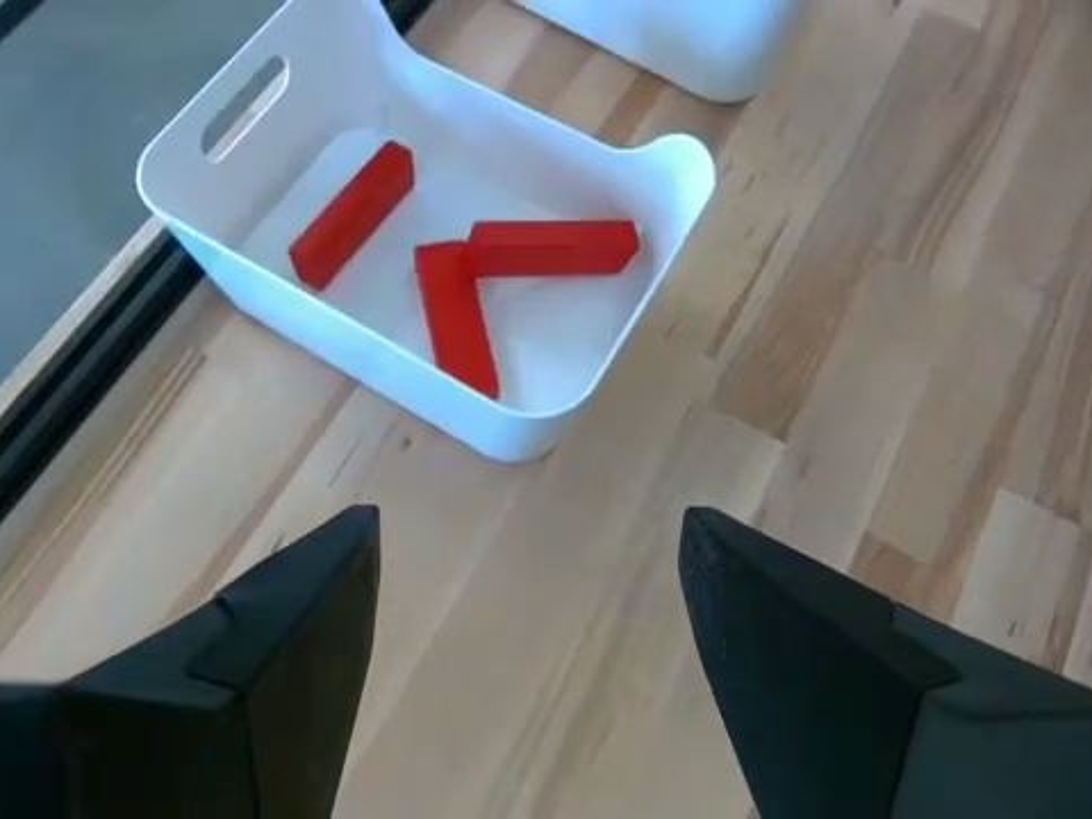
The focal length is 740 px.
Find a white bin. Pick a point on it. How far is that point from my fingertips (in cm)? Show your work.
Where the fingertips would meet: pixel (544, 545), depth ~ 11.0 cm
White bin: pixel (508, 167), depth ~ 35.7 cm
Ahead = object depth - fingertip depth = 35.7 - 11.0 = 24.7 cm
Right of the fingertips ~ 0.6 cm
Down from the fingertips ~ -14.0 cm
Distance = sqrt(ahead**2 + right**2 + down**2) = sqrt(24.7**2 + 0.6**2 + (-14.0)**2) = 28.4 cm
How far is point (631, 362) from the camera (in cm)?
34.1
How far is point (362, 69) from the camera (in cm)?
35.2
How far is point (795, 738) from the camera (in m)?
0.08
